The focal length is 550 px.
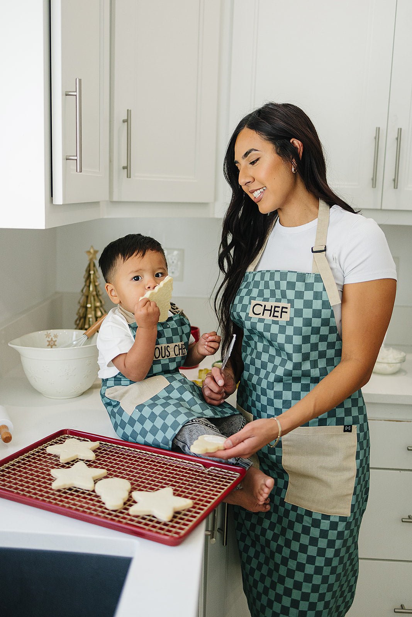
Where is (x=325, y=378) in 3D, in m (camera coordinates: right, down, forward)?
(0.24, 0.14, 1.08)

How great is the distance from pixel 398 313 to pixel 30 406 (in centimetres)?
145

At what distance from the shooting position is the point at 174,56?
5.32 feet

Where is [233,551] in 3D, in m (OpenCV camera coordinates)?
(0.07, 0.64, 1.45)

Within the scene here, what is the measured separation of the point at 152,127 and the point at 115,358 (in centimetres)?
80

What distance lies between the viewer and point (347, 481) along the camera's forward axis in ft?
4.00

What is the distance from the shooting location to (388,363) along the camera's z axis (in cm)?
184

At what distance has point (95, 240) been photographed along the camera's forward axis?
221cm

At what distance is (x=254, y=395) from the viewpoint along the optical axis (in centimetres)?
126

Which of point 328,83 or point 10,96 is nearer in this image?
point 10,96

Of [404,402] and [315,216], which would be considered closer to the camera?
[315,216]

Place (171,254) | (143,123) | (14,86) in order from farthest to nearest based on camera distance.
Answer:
1. (171,254)
2. (143,123)
3. (14,86)

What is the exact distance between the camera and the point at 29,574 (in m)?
0.85

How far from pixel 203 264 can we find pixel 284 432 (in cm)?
128

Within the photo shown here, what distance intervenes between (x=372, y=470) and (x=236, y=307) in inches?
33.0

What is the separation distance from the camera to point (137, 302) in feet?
3.98

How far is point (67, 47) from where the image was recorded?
1072 mm

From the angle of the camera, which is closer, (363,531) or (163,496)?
(163,496)

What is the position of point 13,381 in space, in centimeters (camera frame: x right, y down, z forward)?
(-55, 21, 156)

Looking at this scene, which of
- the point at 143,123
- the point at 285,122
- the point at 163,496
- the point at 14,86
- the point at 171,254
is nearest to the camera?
the point at 163,496

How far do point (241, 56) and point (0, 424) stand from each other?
51.5 inches

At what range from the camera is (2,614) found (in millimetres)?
893

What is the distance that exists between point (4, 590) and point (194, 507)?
1.12ft
